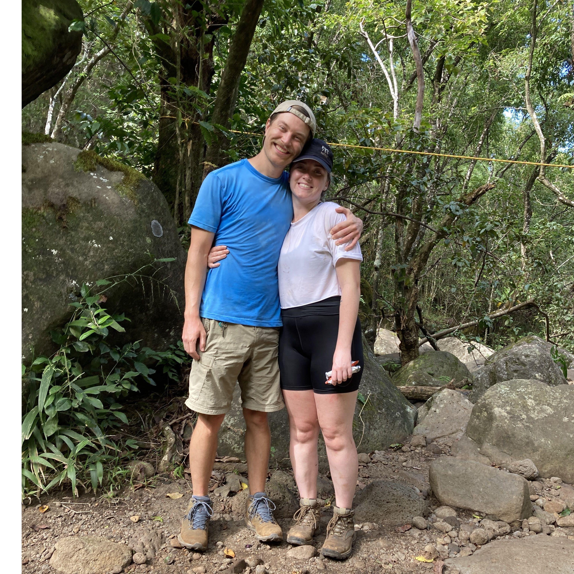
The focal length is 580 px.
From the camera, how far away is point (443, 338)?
31.3ft

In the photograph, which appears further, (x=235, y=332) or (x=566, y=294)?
(x=566, y=294)

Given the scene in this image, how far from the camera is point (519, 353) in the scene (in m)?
6.56

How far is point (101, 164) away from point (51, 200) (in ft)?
1.41

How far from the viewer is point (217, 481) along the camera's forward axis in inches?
135

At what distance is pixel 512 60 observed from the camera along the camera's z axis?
13203 mm

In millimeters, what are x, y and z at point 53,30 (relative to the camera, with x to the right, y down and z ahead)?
(-1481, -1628, 3861)

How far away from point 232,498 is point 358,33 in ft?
32.3

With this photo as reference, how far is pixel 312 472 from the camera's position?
282cm

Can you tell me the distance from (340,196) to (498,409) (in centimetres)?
262

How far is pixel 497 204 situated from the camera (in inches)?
320

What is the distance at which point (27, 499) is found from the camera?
121 inches

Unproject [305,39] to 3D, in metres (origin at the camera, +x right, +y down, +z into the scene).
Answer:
(0.19, -2.52, 6.12)

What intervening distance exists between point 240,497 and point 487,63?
529 inches

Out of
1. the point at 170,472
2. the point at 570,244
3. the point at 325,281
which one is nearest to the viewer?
the point at 325,281

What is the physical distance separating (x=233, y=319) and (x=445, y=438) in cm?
253

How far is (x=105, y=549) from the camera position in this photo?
2.62 m

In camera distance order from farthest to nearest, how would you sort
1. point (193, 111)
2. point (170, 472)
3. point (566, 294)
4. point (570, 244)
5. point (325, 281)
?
1. point (570, 244)
2. point (566, 294)
3. point (193, 111)
4. point (170, 472)
5. point (325, 281)

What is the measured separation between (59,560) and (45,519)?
46 cm

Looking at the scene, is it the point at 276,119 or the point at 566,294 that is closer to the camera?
the point at 276,119

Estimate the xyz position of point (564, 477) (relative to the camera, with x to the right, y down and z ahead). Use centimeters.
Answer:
(183, 126, 373)

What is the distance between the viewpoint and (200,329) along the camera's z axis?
2.70 metres

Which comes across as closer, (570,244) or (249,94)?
(249,94)
